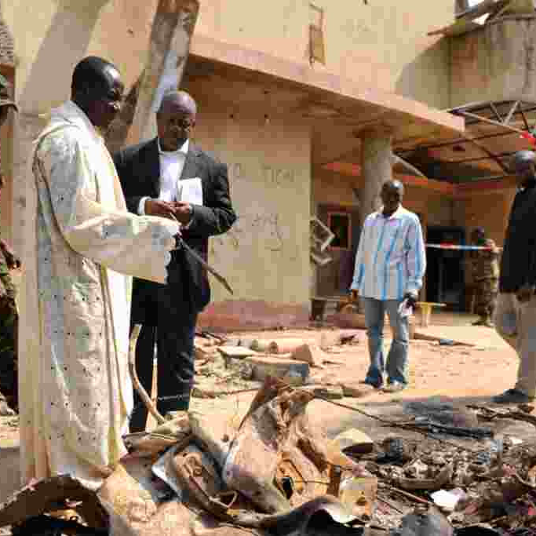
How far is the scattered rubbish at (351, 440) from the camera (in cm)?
311.5
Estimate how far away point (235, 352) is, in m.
5.926
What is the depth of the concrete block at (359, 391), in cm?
489.8
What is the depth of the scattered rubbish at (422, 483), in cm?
261.3
